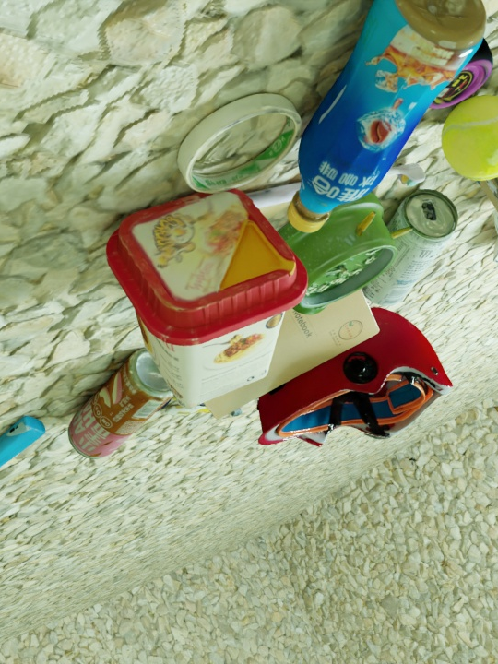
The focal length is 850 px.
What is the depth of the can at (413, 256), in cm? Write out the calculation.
Edge pixels: (442, 193), (377, 305)
Actual span ~ 13.1 cm
Span in pixels = sqrt((442 - 377)**2 + (305 - 193)**2) = 129 px
Distance from the camera = focal length * actual span / span in pixels = 850 * 13.1 / 129 = 86.3 cm
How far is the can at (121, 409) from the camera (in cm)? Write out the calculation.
Edge pixels: (73, 447), (157, 368)
Actual span ~ 11.8 cm
Span in pixels = sqrt((157 - 73)**2 + (447 - 368)**2) = 115 px
Distance from the camera = focal length * actual span / span in pixels = 850 * 11.8 / 115 = 87.2 cm
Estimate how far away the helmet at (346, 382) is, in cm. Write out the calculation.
Edge pixels: (261, 444), (414, 325)
Actual span ~ 23.7 cm
Span in pixels = sqrt((414 - 261)**2 + (444 - 325)**2) = 194 px
Distance from the camera = focal length * actual span / span in pixels = 850 * 23.7 / 194 = 103.8 cm
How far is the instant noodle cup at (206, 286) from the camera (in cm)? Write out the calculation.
Edge pixels: (175, 200), (258, 380)
Actual span ~ 14.2 cm
Span in pixels = sqrt((258 - 175)**2 + (380 - 200)**2) = 198 px
Distance from the camera = focal length * actual span / span in pixels = 850 * 14.2 / 198 = 61.0 cm
